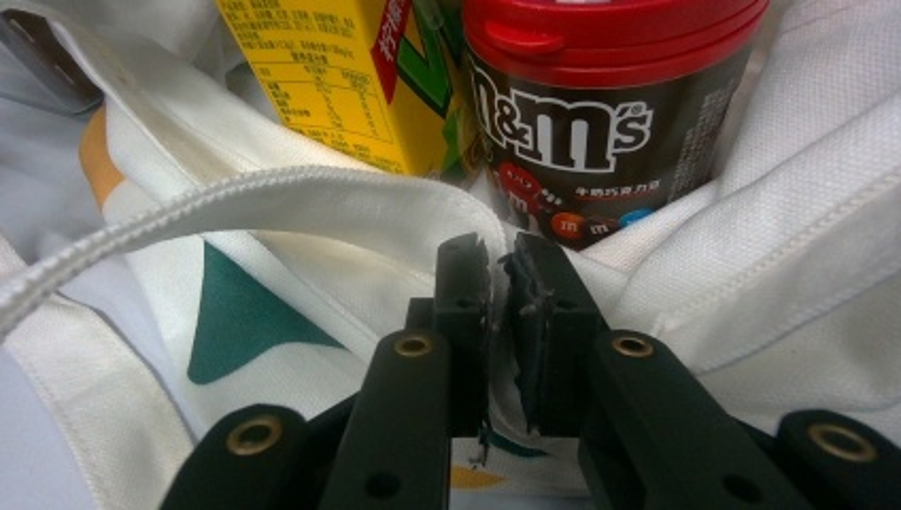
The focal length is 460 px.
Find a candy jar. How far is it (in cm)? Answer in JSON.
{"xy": [606, 105], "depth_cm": 9.3}
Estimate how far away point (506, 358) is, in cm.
9.0
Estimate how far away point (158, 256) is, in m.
0.14
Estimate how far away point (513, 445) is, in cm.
8.7
